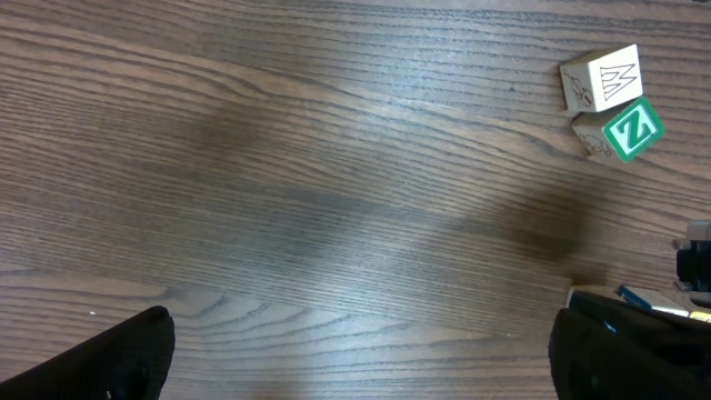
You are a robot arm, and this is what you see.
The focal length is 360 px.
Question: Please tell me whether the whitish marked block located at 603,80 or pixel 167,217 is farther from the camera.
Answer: Pixel 167,217 is the more distant one.

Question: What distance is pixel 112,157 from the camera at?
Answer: Maybe 23 centimeters.

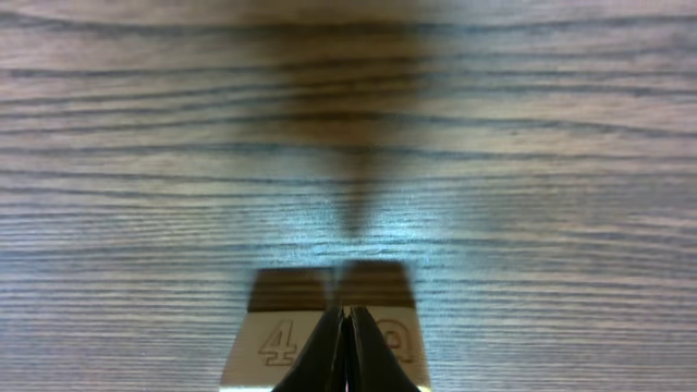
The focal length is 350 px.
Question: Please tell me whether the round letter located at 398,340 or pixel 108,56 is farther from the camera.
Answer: The round letter located at 398,340 is the more distant one.

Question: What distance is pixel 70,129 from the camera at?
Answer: Maybe 10 centimeters.

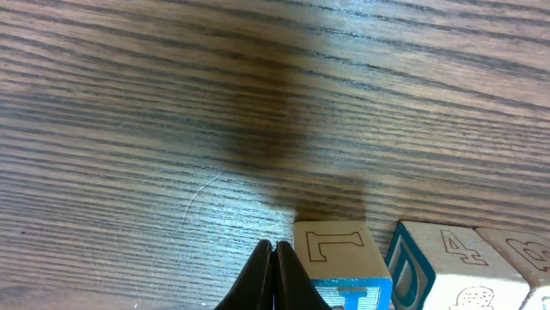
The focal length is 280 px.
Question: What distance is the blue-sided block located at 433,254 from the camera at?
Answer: Maybe 9 centimeters.

